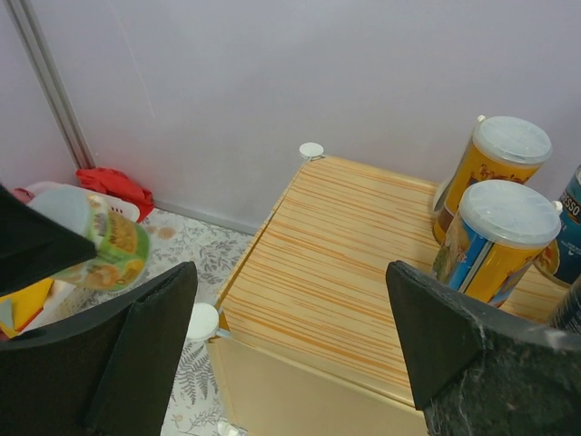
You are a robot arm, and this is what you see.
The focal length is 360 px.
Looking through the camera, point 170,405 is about 0.549 m away.
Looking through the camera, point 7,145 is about 0.699 m away.
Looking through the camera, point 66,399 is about 0.066 m away.
